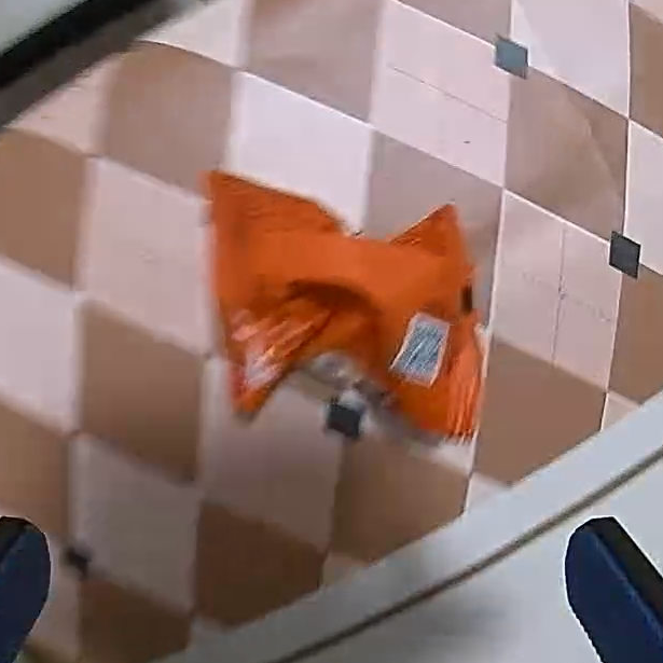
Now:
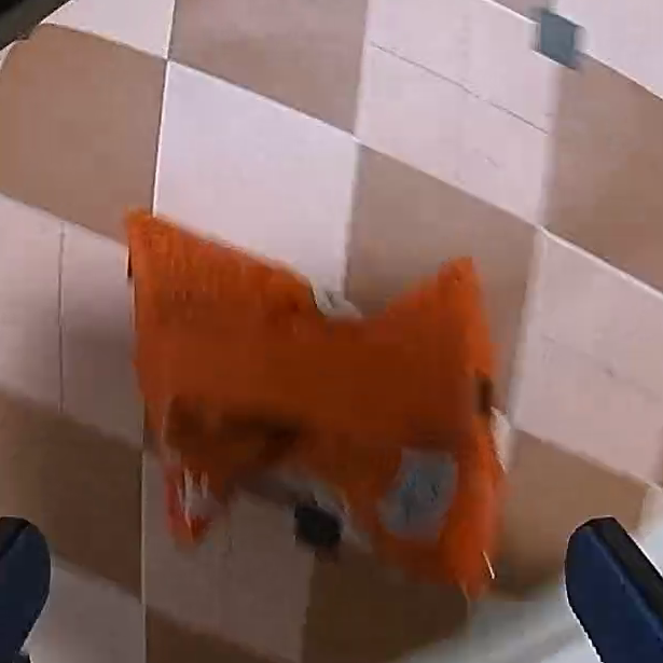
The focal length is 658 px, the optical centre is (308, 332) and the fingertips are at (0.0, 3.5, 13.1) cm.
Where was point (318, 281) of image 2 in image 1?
[348, 218]
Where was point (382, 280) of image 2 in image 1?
[392, 220]
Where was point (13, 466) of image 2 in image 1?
[101, 372]
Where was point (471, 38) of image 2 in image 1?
[450, 57]
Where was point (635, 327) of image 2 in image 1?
[582, 262]
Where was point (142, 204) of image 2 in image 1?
[219, 166]
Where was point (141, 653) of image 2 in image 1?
[192, 544]
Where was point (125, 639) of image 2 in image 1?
[179, 531]
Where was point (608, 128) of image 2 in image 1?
[551, 119]
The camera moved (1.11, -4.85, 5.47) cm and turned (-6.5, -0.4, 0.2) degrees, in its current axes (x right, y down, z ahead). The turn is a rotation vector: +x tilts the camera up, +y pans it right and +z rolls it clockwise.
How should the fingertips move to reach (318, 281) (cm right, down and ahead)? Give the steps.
Match in image 1: (348, 218)
Lens distortion: small
Corrected for the turn = (348, 218) rotated by (6.5, 0.4, -0.2) degrees = (353, 139)
Shift in y = 139 − 281 = -142 px
Pixels from centre = 139 − 332 = -193 px
Depth = (focal length × move down − pixels from centre × move ahead) ÷ shift = (658 × (-4.85) − (-193) × 5.47) ÷ (-142) = (-3191.3 − (-1055.71)) ÷ (-142) = -2135.59 ÷ (-142) = 15.0 cm
Right of the camera = (x − centre x) × depth ÷ focal length = (318 − 308) × 15.0 ÷ 658 = 0.2 cm
Down from the camera = (y − centre y) × depth ÷ focal length = (281 − 332) × 15.0 ÷ 658 = -1.2 cm
Offset = (right, down, depth) − fingertips = (0.2, -1.2, 15.0) − (0.0, 3.5, 13.1) = (0.2, -4.7, 1.9) cm
Between the fingers? no
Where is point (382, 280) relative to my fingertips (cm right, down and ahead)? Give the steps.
Match in image 1: (392, 220)
Lens distortion: small
Corrected for the turn = (392, 220) rotated by (6.5, 0.4, -0.2) degrees = (398, 141)
Shift in y = 141 − 280 = -139 px
Pixels from centre = 141 − 332 = -191 px
Depth = (focal length × move down − pixels from centre × move ahead) ÷ shift = (658 × (-4.85) − (-191) × 5.47) ÷ (-139) = (-3191.3 − (-1044.77)) ÷ (-139) = -2146.53 ÷ (-139) = 15.4 cm
Right of the camera = (x − centre x) × depth ÷ focal length = (382 − 308) × 15.4 ÷ 658 = 1.7 cm
Down from the camera = (y − centre y) × depth ÷ focal length = (280 − 332) × 15.4 ÷ 658 = -1.2 cm
Offset = (right, down, depth) − fingertips = (1.7, -1.2, 15.4) − (0.0, 3.5, 13.1) = (1.7, -4.7, 2.3) cm
Between the fingers? no
